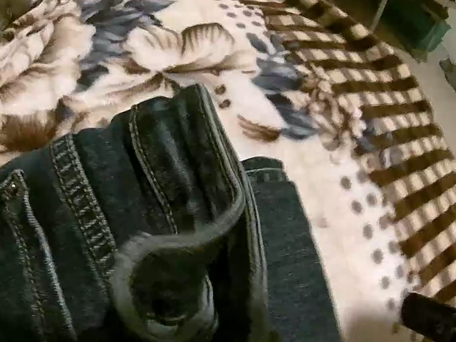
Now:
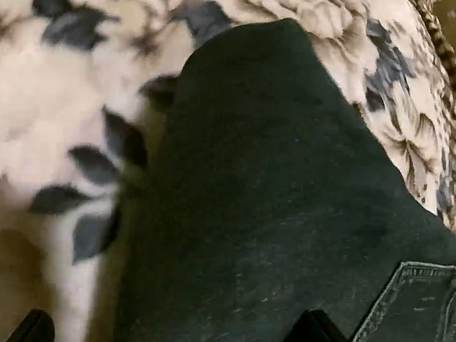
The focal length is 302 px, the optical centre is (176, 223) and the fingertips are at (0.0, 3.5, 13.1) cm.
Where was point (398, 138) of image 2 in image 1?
[143, 80]
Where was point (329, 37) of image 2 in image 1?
[23, 70]
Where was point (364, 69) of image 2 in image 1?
[74, 58]
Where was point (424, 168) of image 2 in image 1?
[213, 73]
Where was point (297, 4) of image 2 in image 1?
out of view
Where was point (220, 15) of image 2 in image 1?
out of view
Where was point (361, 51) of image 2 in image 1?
[66, 48]
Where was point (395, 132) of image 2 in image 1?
[135, 78]
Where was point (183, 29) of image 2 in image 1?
out of view
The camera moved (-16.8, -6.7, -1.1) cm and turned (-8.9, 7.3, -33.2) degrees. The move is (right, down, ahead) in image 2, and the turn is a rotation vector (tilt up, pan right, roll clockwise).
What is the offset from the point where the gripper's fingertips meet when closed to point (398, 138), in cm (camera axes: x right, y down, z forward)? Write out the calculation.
In image 1: (143, 80)
Lens distortion: too large to triangulate
Depth by eye ≈ 20.0 cm
Right of the camera ≈ 19.2 cm
Down from the camera ≈ -7.3 cm
From the fingertips = (right, down, depth) - fingertips = (19.2, -7.3, 20.0) - (0.0, 3.5, 13.1) = (19.2, -10.8, 6.9) cm
Would closing now pinch that exact spot? no
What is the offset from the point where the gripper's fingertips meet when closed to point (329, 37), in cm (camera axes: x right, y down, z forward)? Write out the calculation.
In image 1: (23, 70)
Lens distortion: too large to triangulate
Depth by eye ≈ 17.8 cm
Right of the camera ≈ 11.9 cm
Down from the camera ≈ -14.4 cm
From the fingertips = (right, down, depth) - fingertips = (11.9, -14.4, 17.8) - (0.0, 3.5, 13.1) = (11.9, -17.9, 4.7) cm
Would closing now pinch that exact spot? no
